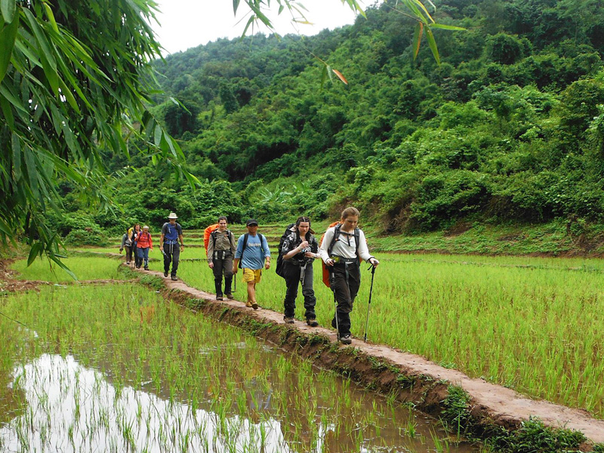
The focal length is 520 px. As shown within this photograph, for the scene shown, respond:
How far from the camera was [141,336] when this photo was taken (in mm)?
6702

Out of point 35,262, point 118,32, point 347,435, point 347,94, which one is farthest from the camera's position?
point 347,94

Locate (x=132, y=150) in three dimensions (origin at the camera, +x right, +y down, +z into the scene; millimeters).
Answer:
(-16935, -7582, 51993)

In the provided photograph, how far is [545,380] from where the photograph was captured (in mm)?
4165

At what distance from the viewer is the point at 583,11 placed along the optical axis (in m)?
32.5

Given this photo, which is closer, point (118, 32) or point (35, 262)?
point (118, 32)

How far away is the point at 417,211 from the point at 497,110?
7455mm

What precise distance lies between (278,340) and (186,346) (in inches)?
43.2

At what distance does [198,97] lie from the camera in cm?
5842

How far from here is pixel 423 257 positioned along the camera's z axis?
53.1ft

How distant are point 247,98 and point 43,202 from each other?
54.6 m

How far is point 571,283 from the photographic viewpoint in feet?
29.4

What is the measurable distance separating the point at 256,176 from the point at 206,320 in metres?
36.9

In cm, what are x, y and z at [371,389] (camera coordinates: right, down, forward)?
(62, 145, 462)

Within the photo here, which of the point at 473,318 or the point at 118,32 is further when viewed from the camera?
the point at 473,318

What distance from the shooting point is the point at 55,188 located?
98.6 inches

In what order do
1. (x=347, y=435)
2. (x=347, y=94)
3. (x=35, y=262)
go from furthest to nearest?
1. (x=347, y=94)
2. (x=35, y=262)
3. (x=347, y=435)

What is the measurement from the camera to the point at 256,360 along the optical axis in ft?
18.4

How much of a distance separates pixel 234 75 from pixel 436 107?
3537 cm

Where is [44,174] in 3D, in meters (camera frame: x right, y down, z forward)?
(-1.05, -0.21, 2.12)

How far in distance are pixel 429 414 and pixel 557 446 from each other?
1.15m

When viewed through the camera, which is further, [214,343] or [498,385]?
[214,343]

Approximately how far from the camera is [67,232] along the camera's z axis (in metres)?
29.8
